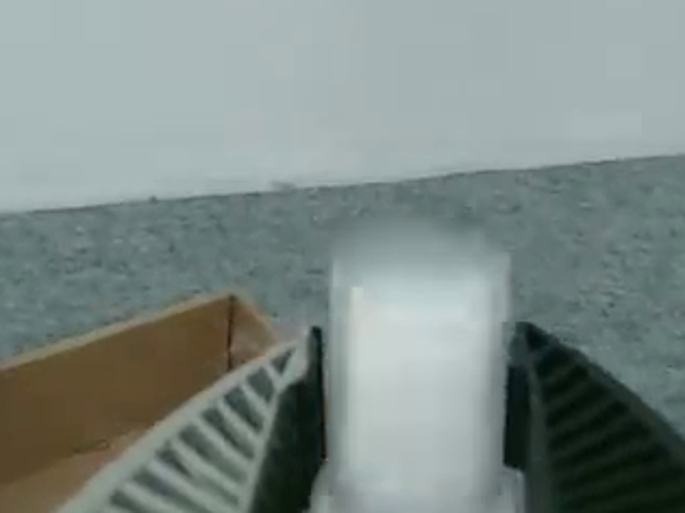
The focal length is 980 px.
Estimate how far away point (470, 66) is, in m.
0.613
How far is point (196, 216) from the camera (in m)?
0.557
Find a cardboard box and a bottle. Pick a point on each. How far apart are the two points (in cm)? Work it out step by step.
Cardboard box: at (64, 405), depth ≈ 37.4 cm
Bottle: at (416, 507), depth ≈ 11.7 cm
Difference across the image ≈ 14.5 cm
Depth difference = 37.4 - 11.7 = 25.7 cm
Straight-line distance = √(difference across the image² + depth difference²) = √(14.5² + 25.7²) = 29.5 cm
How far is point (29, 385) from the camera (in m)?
0.362
